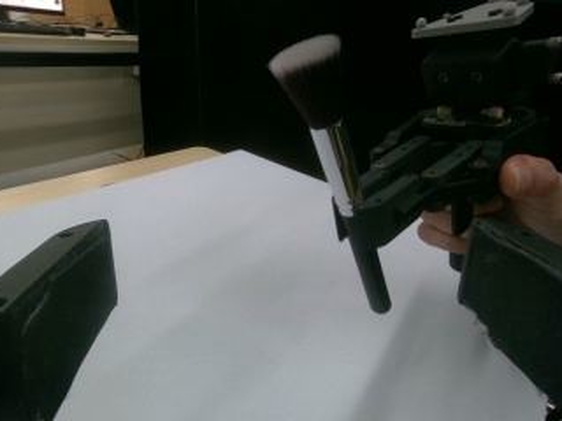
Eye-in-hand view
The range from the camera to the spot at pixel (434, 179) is 0.19 meters.
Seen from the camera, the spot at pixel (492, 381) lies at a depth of 0.30 meters.
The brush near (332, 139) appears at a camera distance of 0.15 meters.
